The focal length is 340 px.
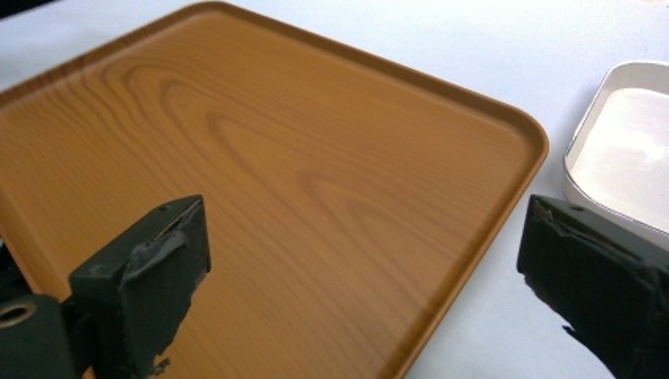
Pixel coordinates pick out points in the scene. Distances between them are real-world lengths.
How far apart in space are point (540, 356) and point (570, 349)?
1.4 centimetres

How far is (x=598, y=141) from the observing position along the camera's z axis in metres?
0.220

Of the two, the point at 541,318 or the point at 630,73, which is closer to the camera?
the point at 541,318

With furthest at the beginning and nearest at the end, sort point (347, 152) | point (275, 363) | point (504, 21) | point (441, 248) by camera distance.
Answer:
1. point (504, 21)
2. point (347, 152)
3. point (441, 248)
4. point (275, 363)

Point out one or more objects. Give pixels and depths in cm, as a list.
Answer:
- small white tray [631, 142]: 21.7 cm

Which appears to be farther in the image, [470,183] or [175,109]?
[175,109]

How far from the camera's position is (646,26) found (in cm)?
30.1

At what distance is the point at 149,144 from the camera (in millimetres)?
249

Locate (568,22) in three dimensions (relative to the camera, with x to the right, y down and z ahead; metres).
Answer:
(0.217, -0.153, 0.314)

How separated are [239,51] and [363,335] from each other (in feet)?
0.907

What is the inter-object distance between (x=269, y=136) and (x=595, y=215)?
0.201m

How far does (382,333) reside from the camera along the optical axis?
0.511ft

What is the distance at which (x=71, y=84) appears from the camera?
30.8 centimetres

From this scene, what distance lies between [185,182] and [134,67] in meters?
0.171

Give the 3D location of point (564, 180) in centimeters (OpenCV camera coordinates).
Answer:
(12.7, -0.5, 18.8)

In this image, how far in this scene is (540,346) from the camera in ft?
0.489

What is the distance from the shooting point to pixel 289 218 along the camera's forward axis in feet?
0.652

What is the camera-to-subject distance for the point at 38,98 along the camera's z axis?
0.976 feet
